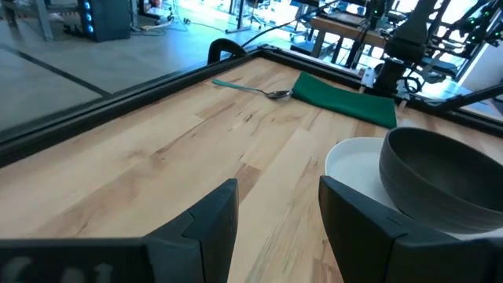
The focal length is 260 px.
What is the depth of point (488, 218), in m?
0.231
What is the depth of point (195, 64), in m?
3.052
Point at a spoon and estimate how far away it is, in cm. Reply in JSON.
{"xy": [277, 94], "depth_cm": 52.9}
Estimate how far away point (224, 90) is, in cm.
52.0
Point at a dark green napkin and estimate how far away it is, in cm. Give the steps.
Pixel: (371, 108)
Endpoints: (295, 85), (395, 115)
Size in the image = √((395 - 295)² + (115 - 85)²) = 104 px
Actual size ≈ 22.8 cm
Distance from the camera = focal length × actual size / size in the image = 260 × 22.8 / 104 = 57.0 cm
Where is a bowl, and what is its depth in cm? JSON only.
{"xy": [442, 179], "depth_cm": 34.0}
